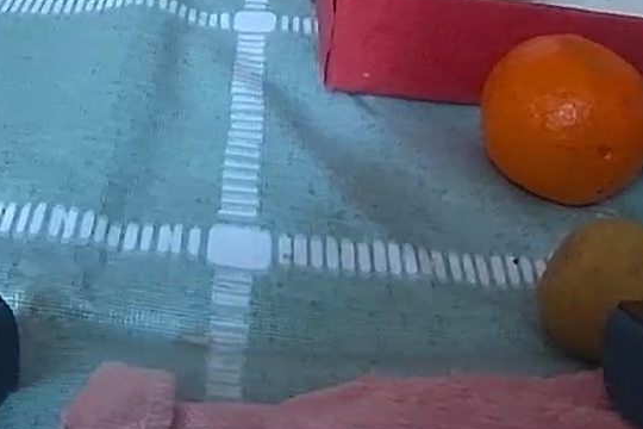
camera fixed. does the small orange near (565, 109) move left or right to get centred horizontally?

left

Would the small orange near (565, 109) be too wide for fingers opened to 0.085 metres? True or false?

false

